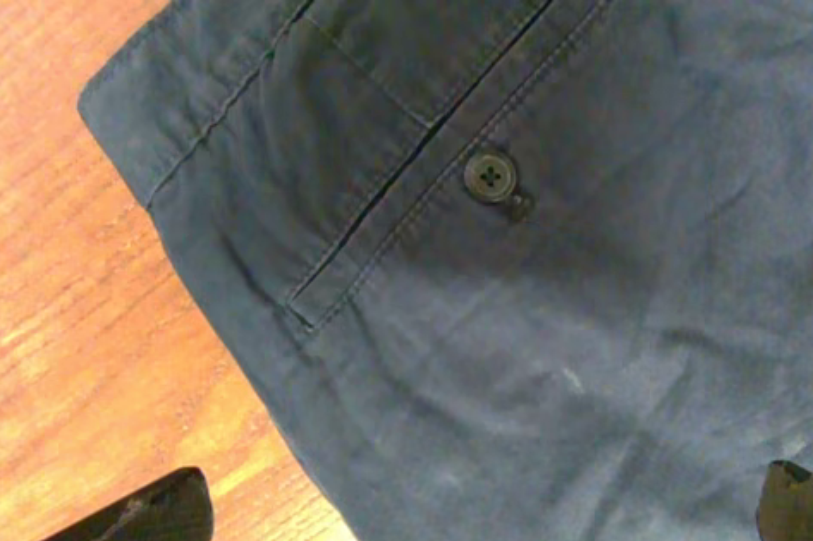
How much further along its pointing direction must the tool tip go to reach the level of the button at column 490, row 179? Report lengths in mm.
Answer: 94 mm
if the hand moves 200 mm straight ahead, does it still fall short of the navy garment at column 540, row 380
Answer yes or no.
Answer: No
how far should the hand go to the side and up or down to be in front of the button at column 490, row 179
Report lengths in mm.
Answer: Right by 3 mm / up by 37 mm
